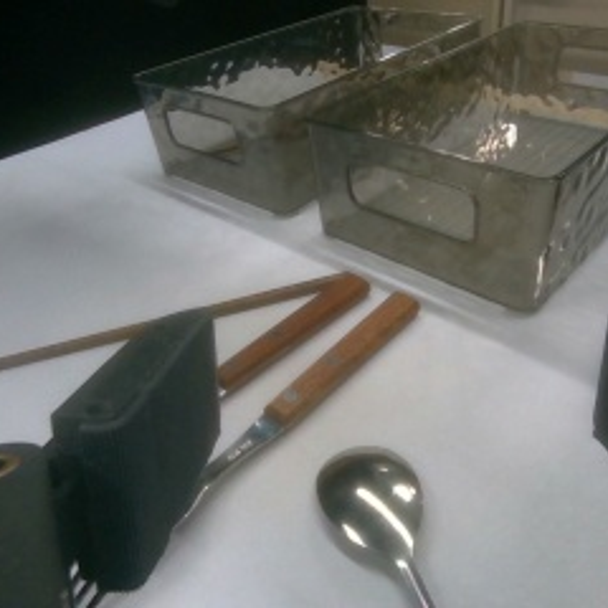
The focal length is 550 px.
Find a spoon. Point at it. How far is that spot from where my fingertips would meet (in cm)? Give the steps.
Where the fingertips would meet: pixel (399, 336), depth ≈ 11.2 cm
Spoon: pixel (371, 497), depth ≈ 20.2 cm
Ahead = object depth - fingertip depth = 20.2 - 11.2 = 9.0 cm
Right of the fingertips ≈ -0.3 cm
Down from the fingertips ≈ 6.5 cm
Total distance = √(ahead² + right² + down²) = √(9.0² + (-0.3)² + 6.5²) = 11.1 cm
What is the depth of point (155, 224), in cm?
38.7
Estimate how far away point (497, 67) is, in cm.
45.5
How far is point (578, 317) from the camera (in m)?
0.277
